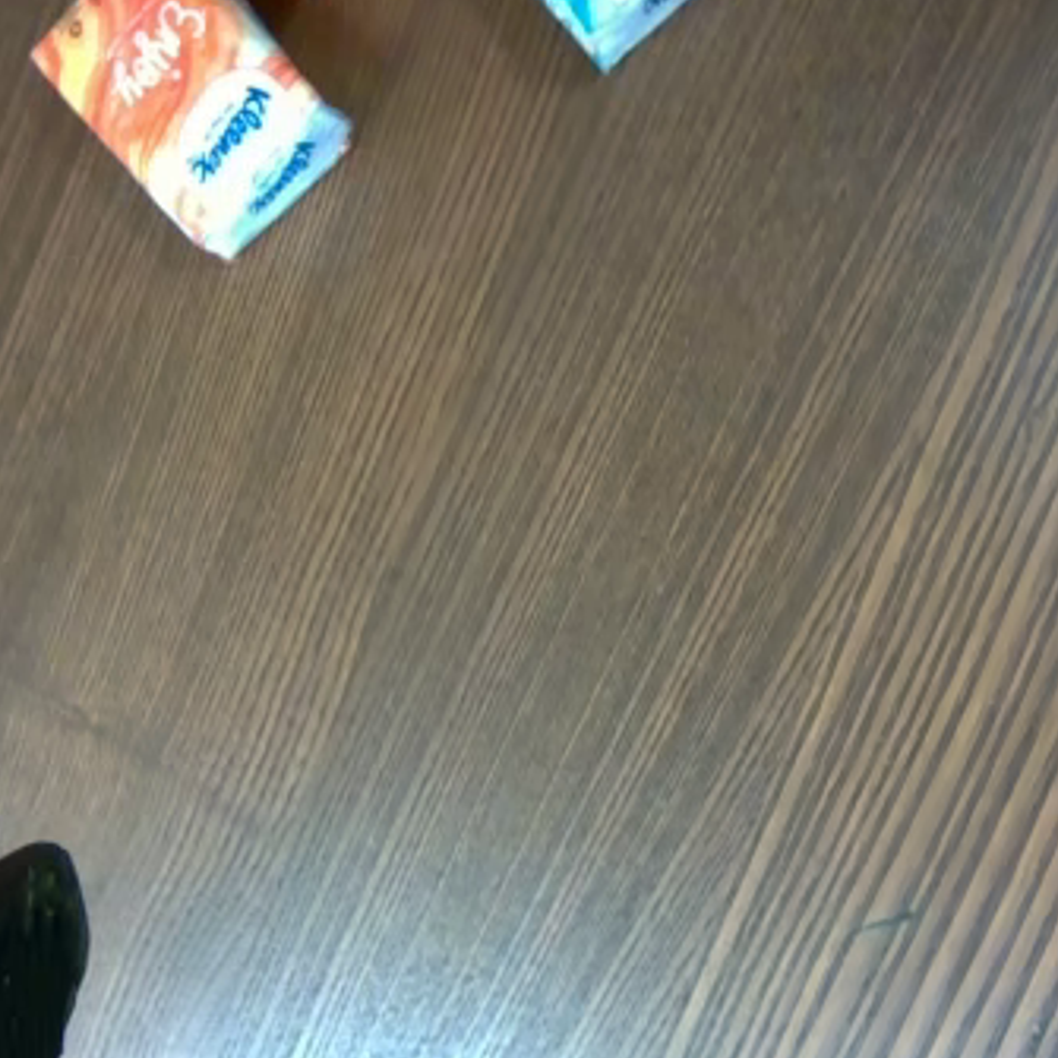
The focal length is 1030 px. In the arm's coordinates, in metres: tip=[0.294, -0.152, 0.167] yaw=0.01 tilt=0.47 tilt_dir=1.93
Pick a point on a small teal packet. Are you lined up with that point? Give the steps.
Small teal packet: at (630, 4)
Spot straight below the gripper: (693, 659)
Error right in the image ≈ -0.013 m
Error up in the image ≈ 0.162 m
Image right, in the arm's axes = (cos(yaw), sin(yaw)) = (cos(0.01), sin(0.01)) = (1.000, 0.010)
Image up, in the arm's axes = (-sin(yaw), cos(yaw)) = (-0.010, 1.000)
Move = error right × image right + error up × image up = -0.013 × (1.000, 0.010) + 0.162 × (-0.010, 1.000) = (-0.015, 0.162) m
Goal = tip + move = (0.294, -0.152) + (-0.015, 0.162) = (0.279, 0.010) m
Length of the move = √((-0.015)² + 0.162²) = 0.163 m
Lined up (within 0.02 m)? 0.163 ≥ 0.02, so no
